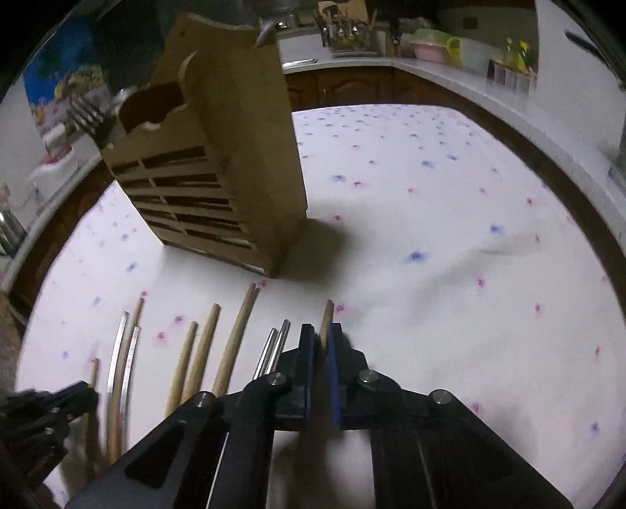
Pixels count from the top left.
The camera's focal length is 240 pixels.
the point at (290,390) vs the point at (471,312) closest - The point at (290,390).
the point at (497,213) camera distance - 0.16 metres.
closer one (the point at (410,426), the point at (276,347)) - The point at (410,426).
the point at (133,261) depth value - 0.20 metres.
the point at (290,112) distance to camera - 0.12 metres.
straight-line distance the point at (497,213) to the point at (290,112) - 0.18 metres.
